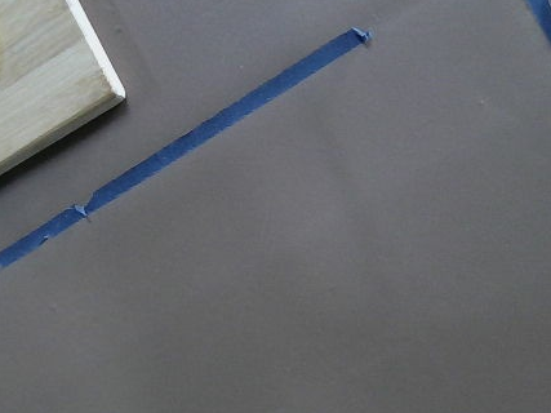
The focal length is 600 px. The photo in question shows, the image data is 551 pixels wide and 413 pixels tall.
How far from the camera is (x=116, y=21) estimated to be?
341 millimetres

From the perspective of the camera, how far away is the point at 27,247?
1.158 ft

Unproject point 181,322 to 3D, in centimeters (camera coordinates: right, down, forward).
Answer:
(-5.6, 6.8, 34.6)

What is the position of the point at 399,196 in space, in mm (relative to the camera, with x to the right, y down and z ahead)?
(67, -5, 331)

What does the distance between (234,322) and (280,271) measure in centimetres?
4.0

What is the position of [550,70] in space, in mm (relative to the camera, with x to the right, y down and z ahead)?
(139, -69, 321)

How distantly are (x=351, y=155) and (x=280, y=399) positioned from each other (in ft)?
0.476

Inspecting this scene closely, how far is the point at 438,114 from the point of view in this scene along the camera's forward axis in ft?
1.074

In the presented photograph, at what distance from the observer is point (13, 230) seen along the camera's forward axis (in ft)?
1.160

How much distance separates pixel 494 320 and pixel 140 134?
222 mm

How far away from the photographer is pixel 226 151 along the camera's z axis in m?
0.339

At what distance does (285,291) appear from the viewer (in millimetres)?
340

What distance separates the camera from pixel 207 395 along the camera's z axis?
1.138 feet

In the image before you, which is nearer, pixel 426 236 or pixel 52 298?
pixel 426 236

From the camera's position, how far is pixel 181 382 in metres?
0.348

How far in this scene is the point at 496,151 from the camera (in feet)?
1.067

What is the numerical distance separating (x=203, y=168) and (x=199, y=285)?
68 mm

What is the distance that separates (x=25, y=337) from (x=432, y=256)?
0.248 meters

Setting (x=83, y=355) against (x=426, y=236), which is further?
(x=83, y=355)

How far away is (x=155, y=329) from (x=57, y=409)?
84 mm
